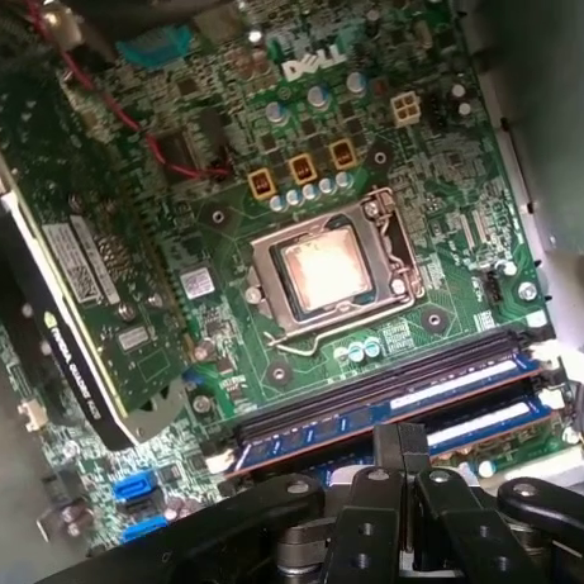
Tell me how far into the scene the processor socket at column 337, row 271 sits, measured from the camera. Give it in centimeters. 21.8cm
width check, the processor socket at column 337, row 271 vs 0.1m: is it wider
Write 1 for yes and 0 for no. 0
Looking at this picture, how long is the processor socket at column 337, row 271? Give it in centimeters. 7.2cm
